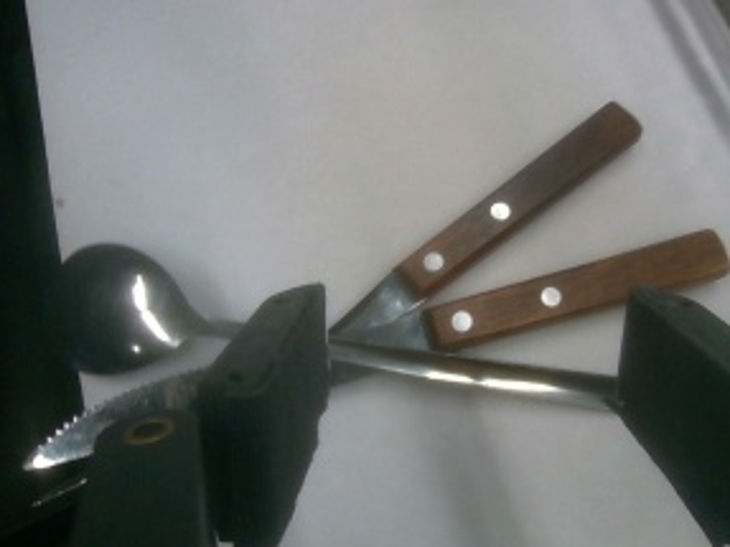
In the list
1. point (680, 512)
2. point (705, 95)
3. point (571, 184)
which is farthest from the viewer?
point (705, 95)

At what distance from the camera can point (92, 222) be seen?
17.8cm

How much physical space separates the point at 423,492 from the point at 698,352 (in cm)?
9.5

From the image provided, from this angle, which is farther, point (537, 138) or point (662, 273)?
point (537, 138)

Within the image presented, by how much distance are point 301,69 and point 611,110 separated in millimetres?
107

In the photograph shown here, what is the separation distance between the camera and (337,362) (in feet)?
0.505

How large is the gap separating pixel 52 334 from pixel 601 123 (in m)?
0.180

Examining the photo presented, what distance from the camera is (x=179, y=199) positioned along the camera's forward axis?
181 mm

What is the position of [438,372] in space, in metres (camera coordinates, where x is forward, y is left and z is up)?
(0.152, -0.021, -0.028)

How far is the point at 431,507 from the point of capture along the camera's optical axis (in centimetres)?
14.8

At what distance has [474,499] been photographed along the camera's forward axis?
148mm

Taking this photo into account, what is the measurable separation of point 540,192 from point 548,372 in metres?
0.056

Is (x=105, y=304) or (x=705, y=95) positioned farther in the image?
(x=705, y=95)

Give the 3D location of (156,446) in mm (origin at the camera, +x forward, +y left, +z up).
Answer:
(66, 24, -20)

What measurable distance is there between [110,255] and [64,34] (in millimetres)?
92

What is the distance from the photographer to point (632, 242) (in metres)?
0.173

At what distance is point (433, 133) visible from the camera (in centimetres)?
18.9

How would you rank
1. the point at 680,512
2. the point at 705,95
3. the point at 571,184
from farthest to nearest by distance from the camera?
the point at 705,95 → the point at 571,184 → the point at 680,512

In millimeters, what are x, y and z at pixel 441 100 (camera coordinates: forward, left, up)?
(193, -27, 60)

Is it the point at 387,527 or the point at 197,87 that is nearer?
the point at 387,527

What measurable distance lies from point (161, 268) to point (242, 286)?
2.3cm

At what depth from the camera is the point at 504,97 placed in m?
0.193

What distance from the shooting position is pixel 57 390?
0.165 metres
